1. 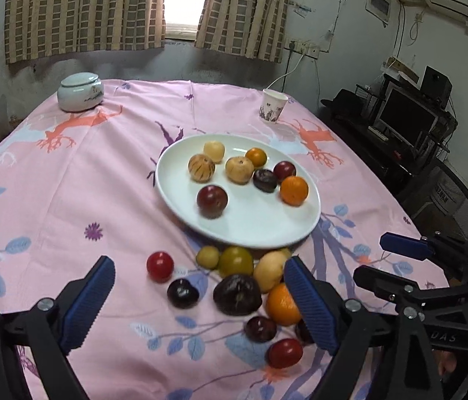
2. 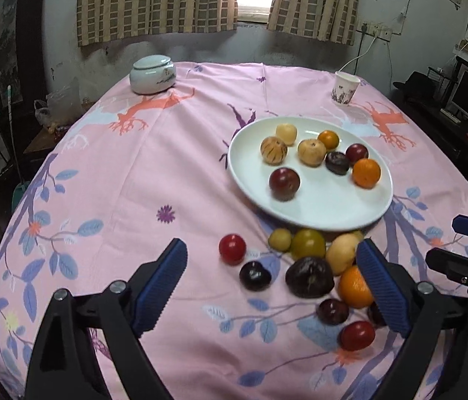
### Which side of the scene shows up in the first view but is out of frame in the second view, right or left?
right

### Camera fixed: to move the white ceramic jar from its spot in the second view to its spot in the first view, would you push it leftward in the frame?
yes

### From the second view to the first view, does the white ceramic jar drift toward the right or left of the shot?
left

